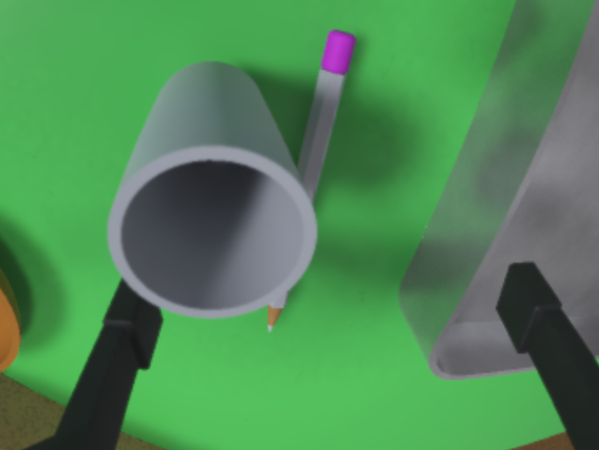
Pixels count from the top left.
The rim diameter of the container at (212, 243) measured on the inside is 3 cm.
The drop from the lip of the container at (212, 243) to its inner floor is 6 cm.
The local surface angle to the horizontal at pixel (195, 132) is 89 degrees.
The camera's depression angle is 54 degrees.
